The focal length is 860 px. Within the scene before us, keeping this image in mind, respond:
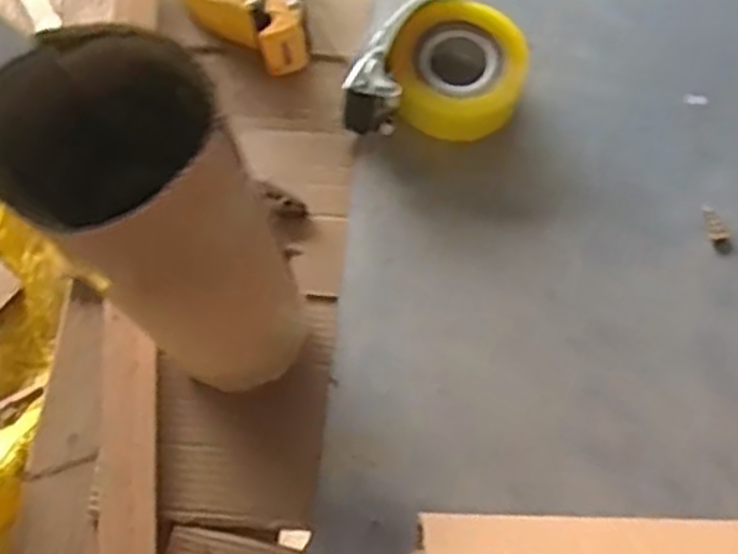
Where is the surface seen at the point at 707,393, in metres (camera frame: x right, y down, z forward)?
(0.286, 0.098, 0.703)

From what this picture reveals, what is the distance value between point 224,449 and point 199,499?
0.143 feet

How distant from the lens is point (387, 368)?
28.35 inches

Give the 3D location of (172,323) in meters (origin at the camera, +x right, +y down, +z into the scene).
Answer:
(-0.123, 0.029, 0.543)

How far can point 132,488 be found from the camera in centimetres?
68.9

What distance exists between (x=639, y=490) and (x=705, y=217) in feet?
0.84

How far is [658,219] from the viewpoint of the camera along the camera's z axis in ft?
2.49

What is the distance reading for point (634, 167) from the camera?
77.7 cm

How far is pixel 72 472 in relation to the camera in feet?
2.31

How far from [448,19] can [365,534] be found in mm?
455

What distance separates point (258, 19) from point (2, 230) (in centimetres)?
30.4

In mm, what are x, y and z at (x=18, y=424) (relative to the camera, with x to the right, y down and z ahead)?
(-303, 128, 758)

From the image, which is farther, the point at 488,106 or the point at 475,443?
the point at 488,106

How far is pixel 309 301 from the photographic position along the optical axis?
0.73m

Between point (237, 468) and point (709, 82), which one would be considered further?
point (709, 82)

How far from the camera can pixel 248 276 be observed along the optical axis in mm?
541

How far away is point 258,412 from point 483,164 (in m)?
0.30

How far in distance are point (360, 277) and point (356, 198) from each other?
0.08m

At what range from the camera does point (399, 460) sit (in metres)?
0.69

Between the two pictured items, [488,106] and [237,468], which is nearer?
[237,468]

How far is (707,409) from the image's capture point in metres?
0.70
